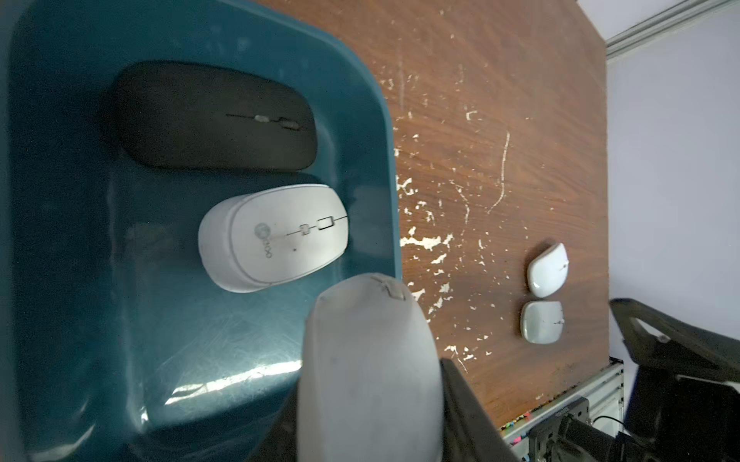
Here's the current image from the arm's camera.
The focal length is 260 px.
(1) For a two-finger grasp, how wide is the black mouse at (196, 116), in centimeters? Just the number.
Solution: 5.3
